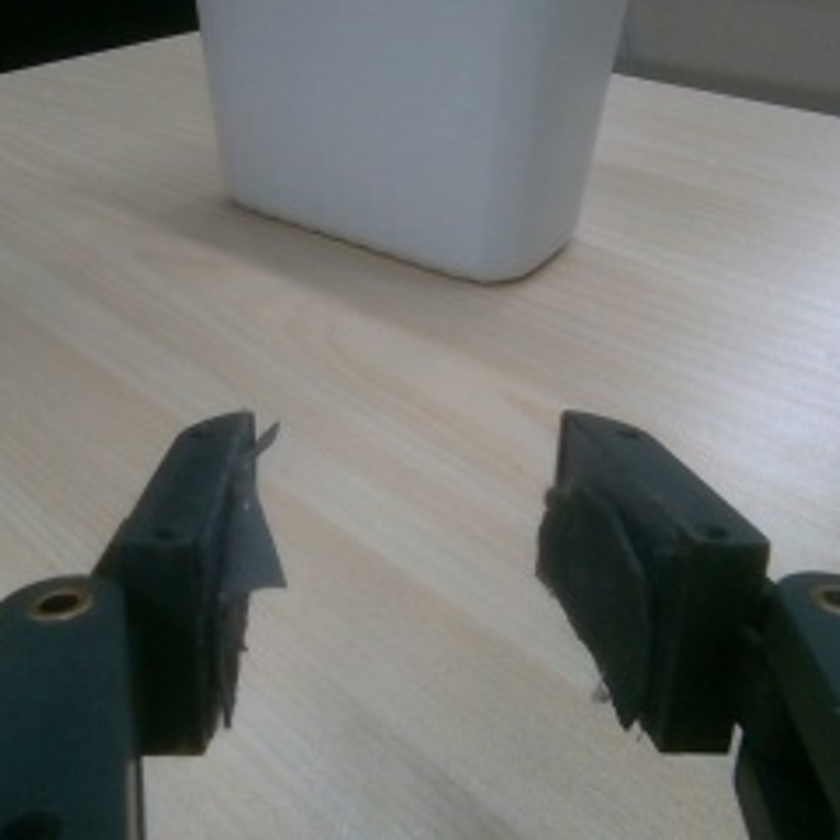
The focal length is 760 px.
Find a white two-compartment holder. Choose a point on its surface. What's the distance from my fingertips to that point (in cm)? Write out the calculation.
Where the fingertips would meet: at (398, 464), depth ≈ 11.2 cm
White two-compartment holder: at (407, 110), depth ≈ 24.2 cm
Forward = object depth - fingertip depth = 24.2 - 11.2 = 13.0 cm
Right of the fingertips ≈ 1.3 cm
Down from the fingertips ≈ -10.5 cm
Straight-line distance = sqrt(forward^2 + right^2 + down^2) = sqrt(13.0^2 + 1.3^2 + (-10.5)^2) = 16.8 cm
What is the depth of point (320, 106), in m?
0.263
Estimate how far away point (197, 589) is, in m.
0.072
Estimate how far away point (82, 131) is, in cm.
39.5
